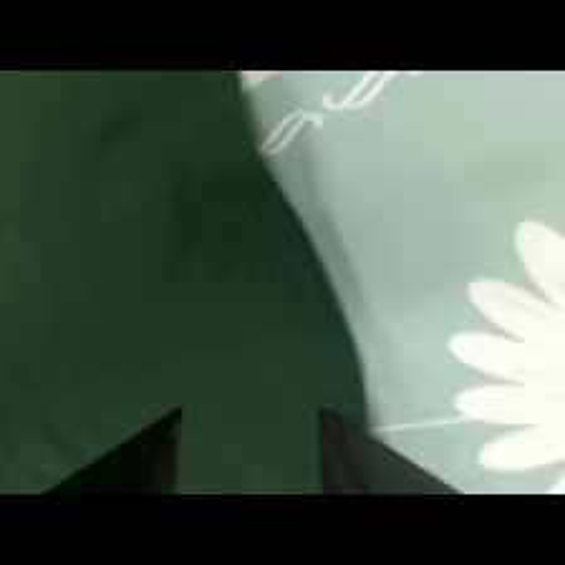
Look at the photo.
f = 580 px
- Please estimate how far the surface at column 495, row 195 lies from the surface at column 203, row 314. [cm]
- About 13.1 cm, straight-line.
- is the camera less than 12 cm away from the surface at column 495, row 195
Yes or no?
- No
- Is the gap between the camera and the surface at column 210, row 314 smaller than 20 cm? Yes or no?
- No
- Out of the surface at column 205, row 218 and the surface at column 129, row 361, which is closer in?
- It looks like the surface at column 205, row 218 is nearer.
